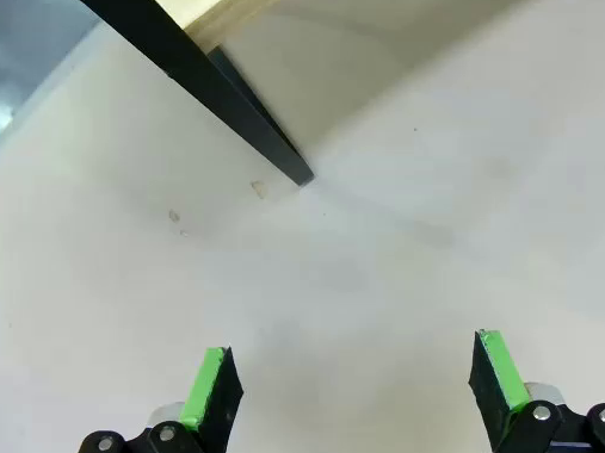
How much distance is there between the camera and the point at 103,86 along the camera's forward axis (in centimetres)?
30.1

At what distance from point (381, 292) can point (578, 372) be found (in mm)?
127

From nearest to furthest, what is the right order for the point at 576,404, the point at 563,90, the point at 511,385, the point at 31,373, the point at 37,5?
the point at 511,385
the point at 576,404
the point at 563,90
the point at 31,373
the point at 37,5

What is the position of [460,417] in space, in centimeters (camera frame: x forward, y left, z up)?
(21.6, -8.7, -10.8)

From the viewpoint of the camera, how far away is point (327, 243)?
245 mm

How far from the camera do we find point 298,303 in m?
0.24

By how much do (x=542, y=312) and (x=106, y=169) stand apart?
11.73 inches

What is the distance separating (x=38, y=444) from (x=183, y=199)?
0.25 m

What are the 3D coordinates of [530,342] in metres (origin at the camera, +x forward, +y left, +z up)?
(0.212, -0.126, -0.065)

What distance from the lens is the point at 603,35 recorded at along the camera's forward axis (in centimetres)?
21.7

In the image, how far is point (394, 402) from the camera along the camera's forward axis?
0.741 ft

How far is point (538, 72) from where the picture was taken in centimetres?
22.6

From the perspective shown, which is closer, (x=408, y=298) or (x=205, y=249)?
(x=408, y=298)

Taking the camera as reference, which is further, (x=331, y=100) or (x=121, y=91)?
(x=121, y=91)

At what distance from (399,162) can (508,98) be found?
79mm

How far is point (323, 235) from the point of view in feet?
0.81

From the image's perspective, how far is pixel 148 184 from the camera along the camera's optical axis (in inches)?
10.97

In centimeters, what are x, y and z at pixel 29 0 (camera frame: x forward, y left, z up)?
(160.3, 134.6, 108.5)

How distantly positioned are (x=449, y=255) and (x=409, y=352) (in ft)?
0.19

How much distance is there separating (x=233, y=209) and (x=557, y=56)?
0.23 metres

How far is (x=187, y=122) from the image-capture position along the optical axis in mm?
277

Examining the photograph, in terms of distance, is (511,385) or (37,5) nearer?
(511,385)

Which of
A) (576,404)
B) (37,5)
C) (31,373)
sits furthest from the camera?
(37,5)
